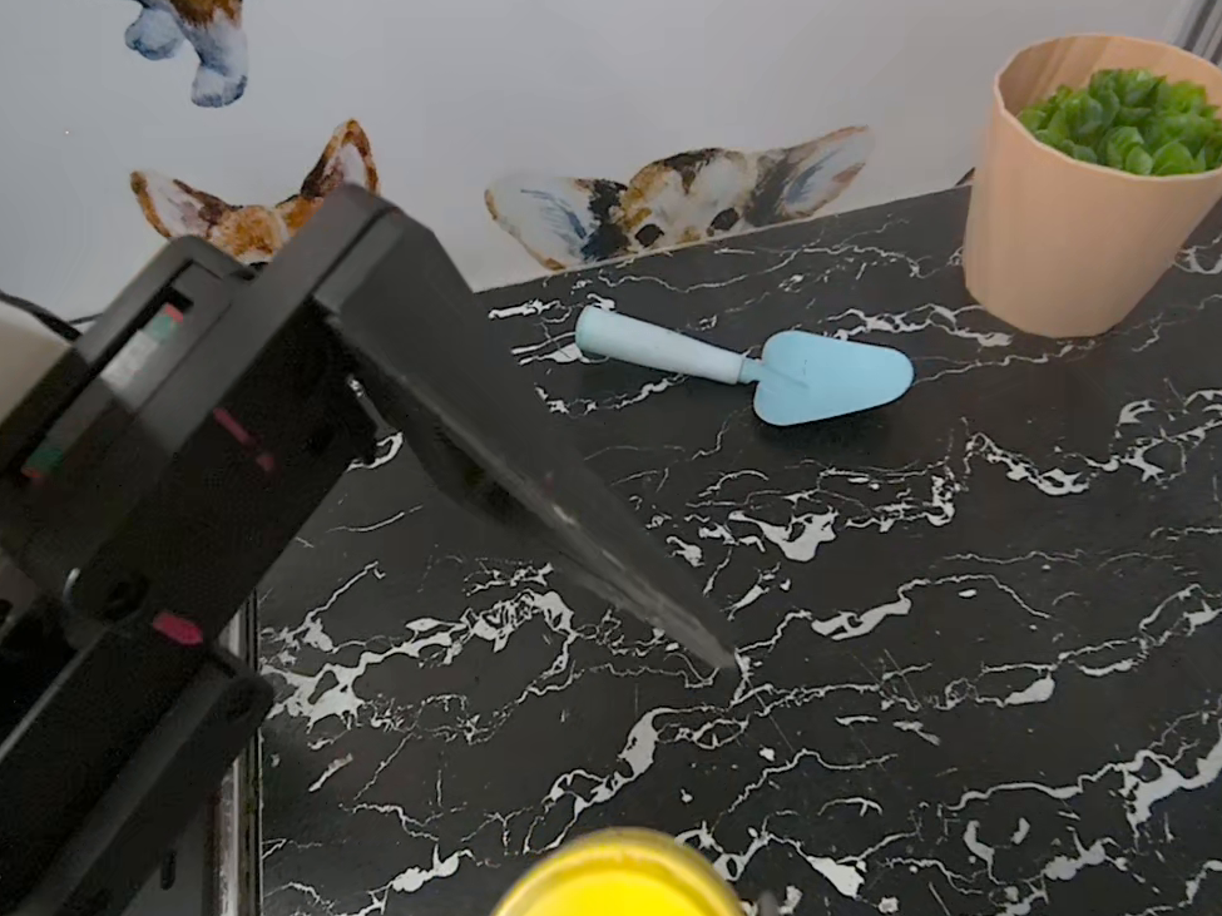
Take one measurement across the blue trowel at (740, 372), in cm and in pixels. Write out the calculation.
Physical size ≈ 18.7 cm
Endpoints: (583, 354), (903, 391)
Size in the image = sqrt((903 - 583)^2 + (391 - 354)^2) = 322 px
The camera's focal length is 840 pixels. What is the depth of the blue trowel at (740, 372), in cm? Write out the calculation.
Depth = focal length * physical size / size in the image = 840 * 18.7 / 322 = 48.8 cm
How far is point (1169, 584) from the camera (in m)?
0.425
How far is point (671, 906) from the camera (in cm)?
8.4
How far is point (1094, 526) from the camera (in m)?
0.445
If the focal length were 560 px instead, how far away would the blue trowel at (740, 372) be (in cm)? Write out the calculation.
Depth = focal length * physical size / size in the image = 560 * 18.7 / 322 = 32.5 cm
